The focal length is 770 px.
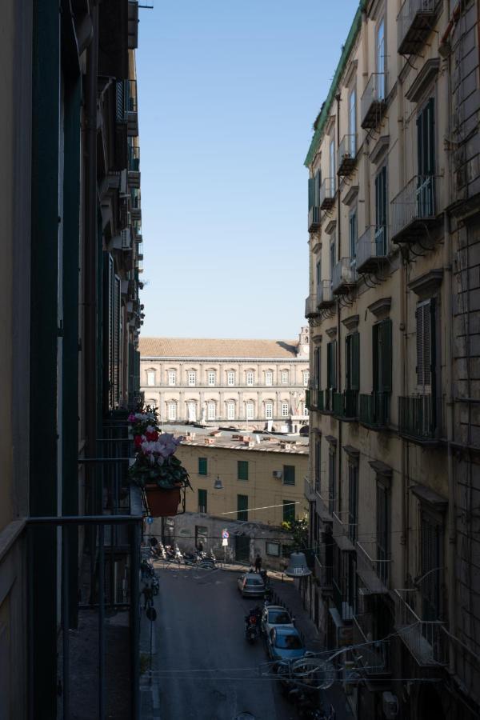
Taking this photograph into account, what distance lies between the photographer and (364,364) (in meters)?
18.4

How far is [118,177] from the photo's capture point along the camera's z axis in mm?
13266

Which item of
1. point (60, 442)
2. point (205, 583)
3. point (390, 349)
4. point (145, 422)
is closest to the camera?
point (60, 442)

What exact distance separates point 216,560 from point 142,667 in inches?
784

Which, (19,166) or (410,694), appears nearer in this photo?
(19,166)

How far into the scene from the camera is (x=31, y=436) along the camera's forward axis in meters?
3.65

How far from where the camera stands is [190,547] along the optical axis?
42.1 meters

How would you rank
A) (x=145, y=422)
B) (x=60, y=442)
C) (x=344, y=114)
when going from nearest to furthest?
(x=60, y=442) < (x=145, y=422) < (x=344, y=114)

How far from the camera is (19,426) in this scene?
10.6 feet

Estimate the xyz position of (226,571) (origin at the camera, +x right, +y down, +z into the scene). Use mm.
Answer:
(-644, 10316, 37562)

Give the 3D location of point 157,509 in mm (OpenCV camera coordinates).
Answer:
(-797, 1436, 7418)

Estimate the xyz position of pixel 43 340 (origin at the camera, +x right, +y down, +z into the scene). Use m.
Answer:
(-0.94, -0.09, 3.69)

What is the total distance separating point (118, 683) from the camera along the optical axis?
14.7ft

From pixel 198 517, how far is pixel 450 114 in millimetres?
33016

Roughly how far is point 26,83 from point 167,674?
21.2 meters

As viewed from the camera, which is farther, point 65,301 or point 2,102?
point 65,301

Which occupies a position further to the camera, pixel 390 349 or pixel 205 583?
pixel 205 583

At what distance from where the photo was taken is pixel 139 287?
126 feet

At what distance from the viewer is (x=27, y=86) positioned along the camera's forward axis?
3438mm

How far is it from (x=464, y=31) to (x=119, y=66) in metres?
4.94

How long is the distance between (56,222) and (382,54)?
47.4 feet

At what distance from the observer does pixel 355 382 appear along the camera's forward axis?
19.4 metres

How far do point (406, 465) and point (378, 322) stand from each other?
3.76 metres
